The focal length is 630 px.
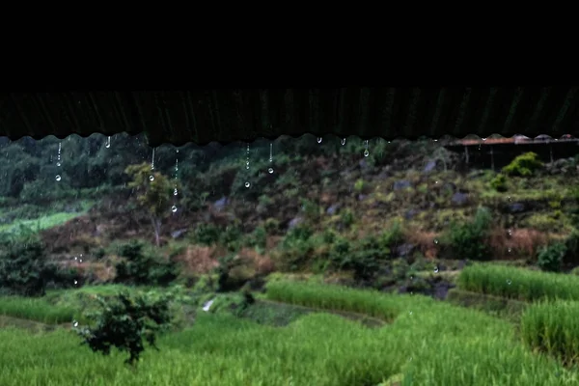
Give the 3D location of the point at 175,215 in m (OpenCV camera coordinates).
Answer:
(-3.19, 0.63, 17.58)

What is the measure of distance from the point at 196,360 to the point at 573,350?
302cm

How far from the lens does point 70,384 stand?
4152 mm

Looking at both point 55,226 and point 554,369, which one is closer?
point 554,369

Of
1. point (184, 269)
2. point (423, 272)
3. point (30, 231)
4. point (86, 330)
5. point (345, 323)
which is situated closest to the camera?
point (86, 330)

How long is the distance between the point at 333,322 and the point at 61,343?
3486 mm

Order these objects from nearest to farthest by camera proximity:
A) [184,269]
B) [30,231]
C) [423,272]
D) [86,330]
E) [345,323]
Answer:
[86,330] < [345,323] < [423,272] < [184,269] < [30,231]

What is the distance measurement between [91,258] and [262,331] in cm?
1026

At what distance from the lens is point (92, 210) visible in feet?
63.4

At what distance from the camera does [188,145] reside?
2033 cm

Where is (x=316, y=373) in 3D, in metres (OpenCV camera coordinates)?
(0.20, 1.36, 4.75)

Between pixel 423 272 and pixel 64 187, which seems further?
pixel 64 187

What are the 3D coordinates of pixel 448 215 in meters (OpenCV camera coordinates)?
(3.60, 0.51, 14.30)

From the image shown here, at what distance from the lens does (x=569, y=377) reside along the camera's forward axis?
3.49 metres

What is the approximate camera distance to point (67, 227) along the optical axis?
18.7 meters

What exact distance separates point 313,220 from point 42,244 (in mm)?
6894

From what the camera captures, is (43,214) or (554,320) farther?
(43,214)

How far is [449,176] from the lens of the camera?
15664mm

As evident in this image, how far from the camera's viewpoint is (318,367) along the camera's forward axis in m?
5.02

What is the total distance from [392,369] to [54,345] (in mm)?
4562

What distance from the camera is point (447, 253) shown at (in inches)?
531

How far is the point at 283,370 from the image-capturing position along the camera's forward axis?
16.5 ft

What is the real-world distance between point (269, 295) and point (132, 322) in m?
5.95
